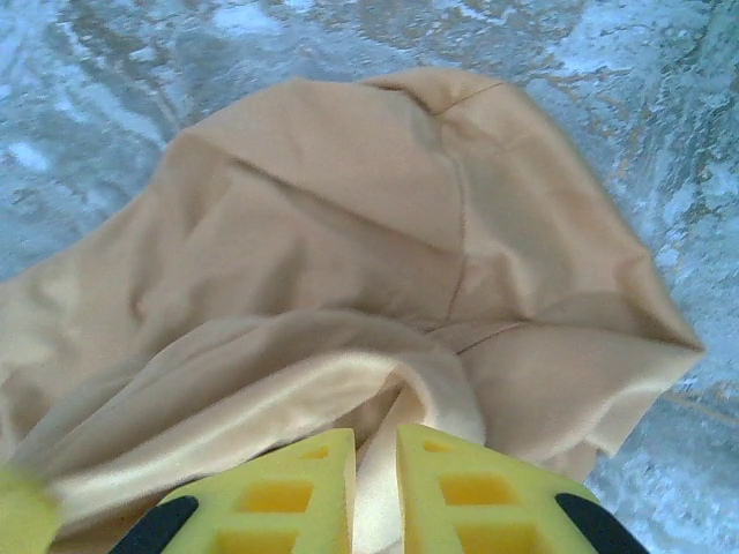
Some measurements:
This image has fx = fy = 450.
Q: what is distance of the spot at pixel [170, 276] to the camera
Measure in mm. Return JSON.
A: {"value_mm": 213}
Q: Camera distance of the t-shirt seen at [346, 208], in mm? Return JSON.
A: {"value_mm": 187}
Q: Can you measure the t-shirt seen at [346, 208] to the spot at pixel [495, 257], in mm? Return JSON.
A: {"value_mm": 64}
